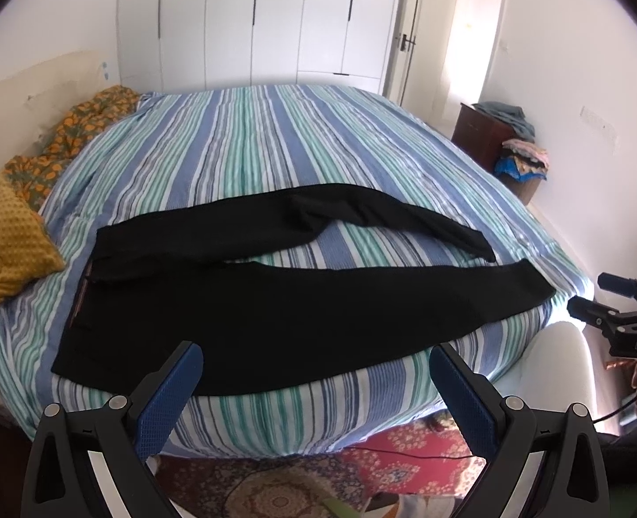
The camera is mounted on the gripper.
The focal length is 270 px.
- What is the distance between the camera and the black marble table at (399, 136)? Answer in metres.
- Not found.
- Find the real distance, not the image one, between point (496, 130) and the black pants at (238, 309). Answer in metres.
- 2.15 m.
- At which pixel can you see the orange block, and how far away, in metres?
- Can't see any orange block.
- Looking at this photo, is point (195, 451) farther from the camera than point (507, 274)?
- Nope.
- Point (375, 258) is how far from the camera? Answer in metres.
- 0.49 m.
